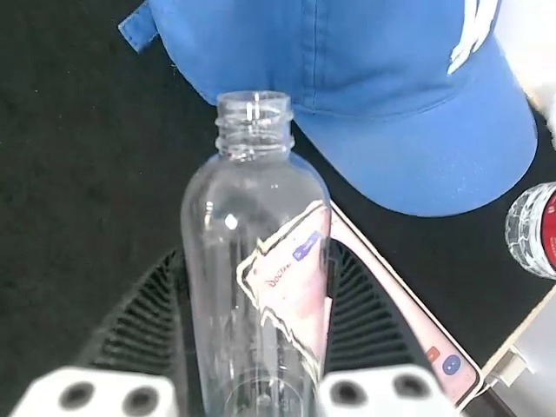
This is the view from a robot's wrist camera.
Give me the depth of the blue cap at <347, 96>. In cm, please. Roughly 20.2 centimeters.
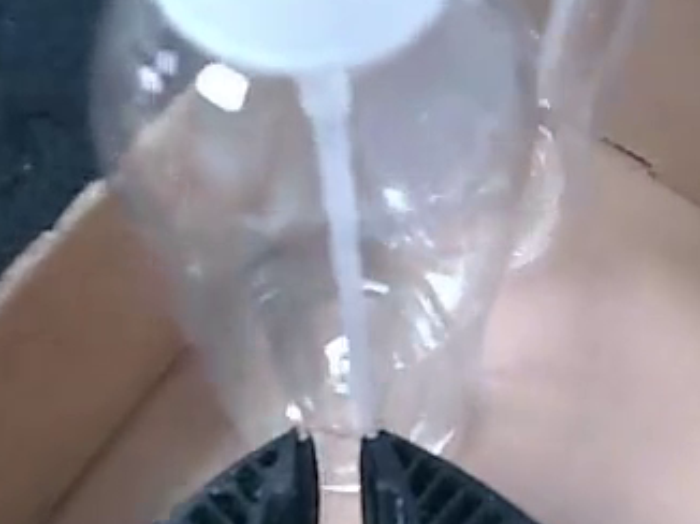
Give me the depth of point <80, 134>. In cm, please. Roughly 18.8 centimeters.
